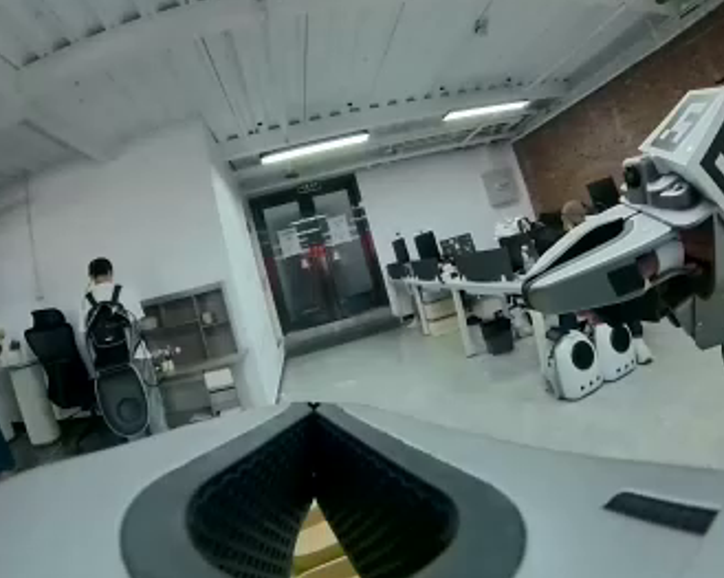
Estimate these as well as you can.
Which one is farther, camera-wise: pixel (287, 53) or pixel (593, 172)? Pixel (593, 172)
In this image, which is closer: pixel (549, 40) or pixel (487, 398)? Pixel (487, 398)
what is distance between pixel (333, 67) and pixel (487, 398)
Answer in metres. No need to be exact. Approximately 3.0 metres
